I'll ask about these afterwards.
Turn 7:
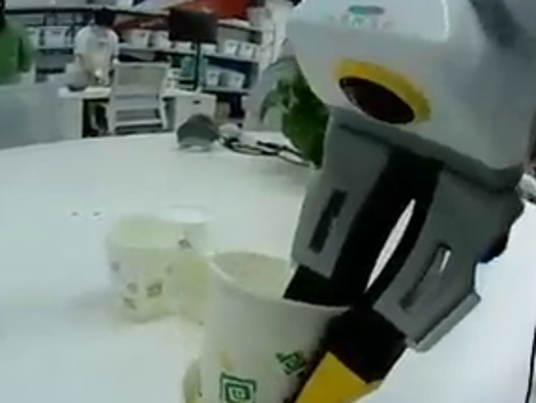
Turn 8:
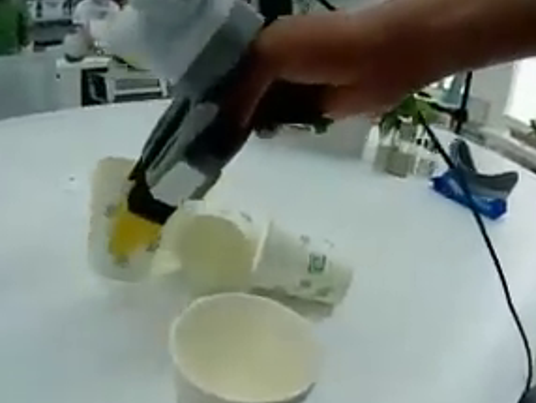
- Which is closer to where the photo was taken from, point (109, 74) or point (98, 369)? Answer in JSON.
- {"value": "point (98, 369)"}
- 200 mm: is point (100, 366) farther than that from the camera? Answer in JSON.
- {"value": true}
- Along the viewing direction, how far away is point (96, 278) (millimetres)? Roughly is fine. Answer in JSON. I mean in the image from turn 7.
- {"value_mm": 414}
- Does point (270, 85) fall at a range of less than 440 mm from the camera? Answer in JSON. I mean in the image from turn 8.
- {"value": true}
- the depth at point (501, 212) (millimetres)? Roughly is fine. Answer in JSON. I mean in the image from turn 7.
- {"value_mm": 121}
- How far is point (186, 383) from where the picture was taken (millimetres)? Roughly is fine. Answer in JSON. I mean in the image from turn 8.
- {"value_mm": 165}
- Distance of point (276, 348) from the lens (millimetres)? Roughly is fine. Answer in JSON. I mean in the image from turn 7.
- {"value_mm": 150}
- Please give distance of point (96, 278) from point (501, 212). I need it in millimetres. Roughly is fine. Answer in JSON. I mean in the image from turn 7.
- {"value_mm": 410}
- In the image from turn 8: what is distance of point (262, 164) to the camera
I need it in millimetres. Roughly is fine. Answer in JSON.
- {"value_mm": 759}
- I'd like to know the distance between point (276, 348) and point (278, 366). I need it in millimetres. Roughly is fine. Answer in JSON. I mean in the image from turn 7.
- {"value_mm": 9}
